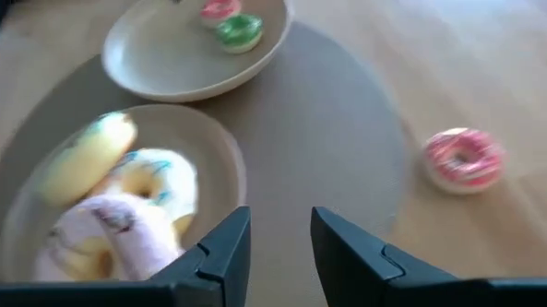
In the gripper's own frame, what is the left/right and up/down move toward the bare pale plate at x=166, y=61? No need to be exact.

Move the gripper 0.11m to the left and 0.05m up.

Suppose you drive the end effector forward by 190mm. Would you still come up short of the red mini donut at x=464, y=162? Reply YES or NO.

NO

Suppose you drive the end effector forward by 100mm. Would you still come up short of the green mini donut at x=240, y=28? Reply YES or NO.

YES

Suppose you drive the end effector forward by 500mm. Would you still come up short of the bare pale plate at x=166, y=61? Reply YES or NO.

NO

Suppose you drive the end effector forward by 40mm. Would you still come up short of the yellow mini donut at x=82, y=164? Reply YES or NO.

YES

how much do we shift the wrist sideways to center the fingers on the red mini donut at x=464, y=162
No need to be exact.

Around 0.13m to the right.

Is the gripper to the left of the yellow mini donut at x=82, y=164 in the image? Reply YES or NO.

NO

